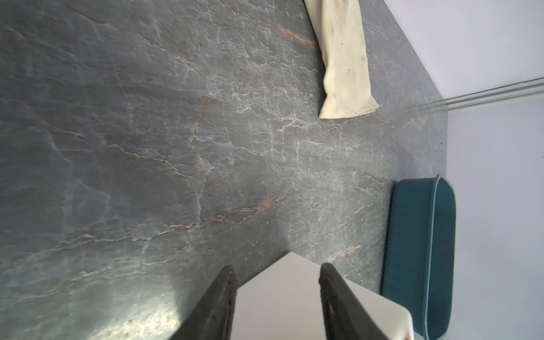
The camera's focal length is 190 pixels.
how far is the dark teal tray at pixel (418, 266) off the gripper centerline, left or right? (in cm) Just the number. Use signs: + is right.
21.2
How far forward, along the gripper's axis, is the dark teal tray from the tips of the jaws? (in cm) Just the number.
12.7
